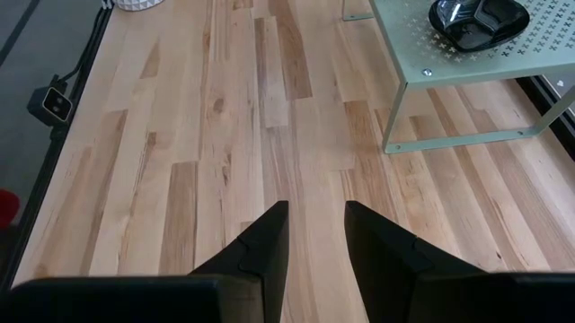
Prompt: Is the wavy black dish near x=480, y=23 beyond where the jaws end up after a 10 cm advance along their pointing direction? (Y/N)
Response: Y

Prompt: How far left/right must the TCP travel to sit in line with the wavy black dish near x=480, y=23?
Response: 0.17 m right

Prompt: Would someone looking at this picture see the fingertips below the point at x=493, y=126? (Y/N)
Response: Y

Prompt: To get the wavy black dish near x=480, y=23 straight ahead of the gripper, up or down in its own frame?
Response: up

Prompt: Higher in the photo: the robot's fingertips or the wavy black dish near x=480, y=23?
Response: the wavy black dish near x=480, y=23

